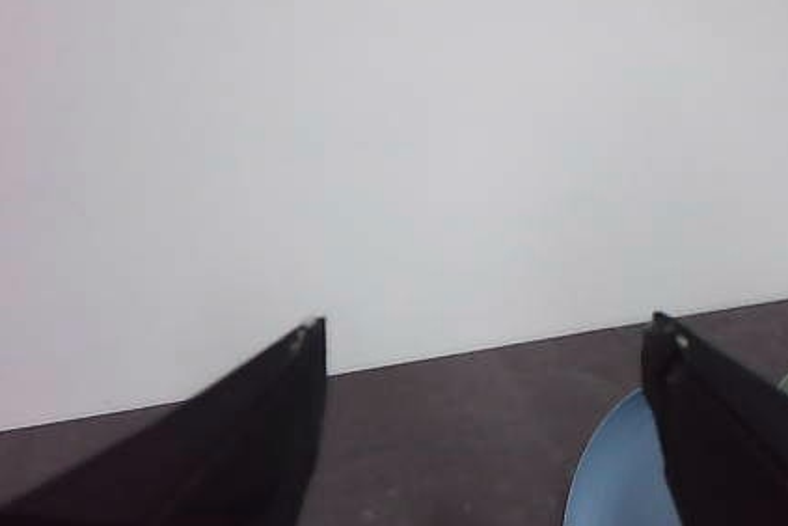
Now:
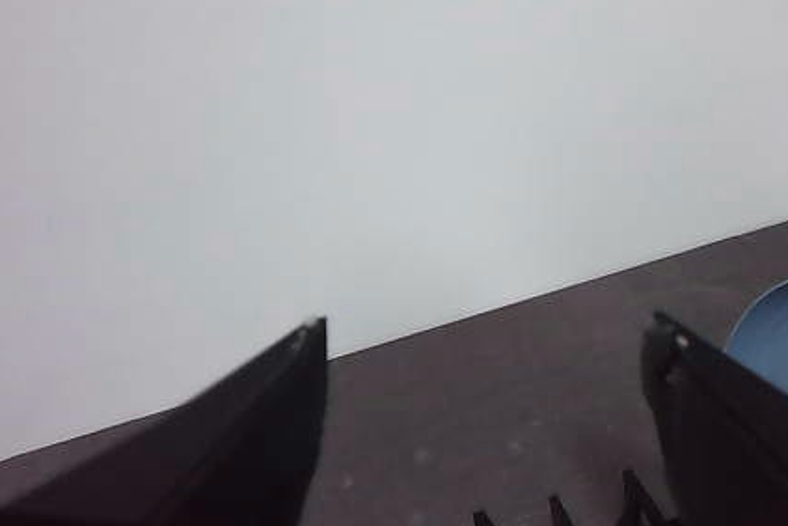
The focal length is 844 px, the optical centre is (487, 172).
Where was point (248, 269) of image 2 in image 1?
[118, 294]
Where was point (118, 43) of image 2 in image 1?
[24, 41]
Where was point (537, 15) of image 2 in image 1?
[458, 86]
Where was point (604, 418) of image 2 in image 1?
[463, 495]
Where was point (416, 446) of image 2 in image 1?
hidden
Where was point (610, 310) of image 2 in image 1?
[483, 385]
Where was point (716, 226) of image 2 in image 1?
[596, 316]
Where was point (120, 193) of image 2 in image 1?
out of view
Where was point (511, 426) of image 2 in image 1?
[368, 492]
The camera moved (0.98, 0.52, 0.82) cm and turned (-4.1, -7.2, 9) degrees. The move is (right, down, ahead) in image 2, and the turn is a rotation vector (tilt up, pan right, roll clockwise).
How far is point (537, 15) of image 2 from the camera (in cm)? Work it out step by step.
Match in image 1: (458, 86)
Lens distortion: small
Without the rotation = (458, 86) rotated by (4.1, 7.2, -9) degrees = (546, 22)
Disparity in x = 546 - 537 = 9 px, too small to triangulate
Depth ≈ 83.5 cm
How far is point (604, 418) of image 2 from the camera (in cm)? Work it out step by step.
Match in image 1: (463, 495)
Lens distortion: small
Without the rotation = (463, 495) rotated by (4.1, 7.2, -9) degrees = (614, 421)
Disparity in x = 614 - 604 = 10 px
Pixels from centre = 614 - 487 = 127 px
Depth = (focal length · move right - pixels from centre · move ahead) / disparity = (844 · 0.98 - 127 · 0.82) / 10 = (827.12 - 104.14) / 10 = 722.98 / 10 = 72.3 cm
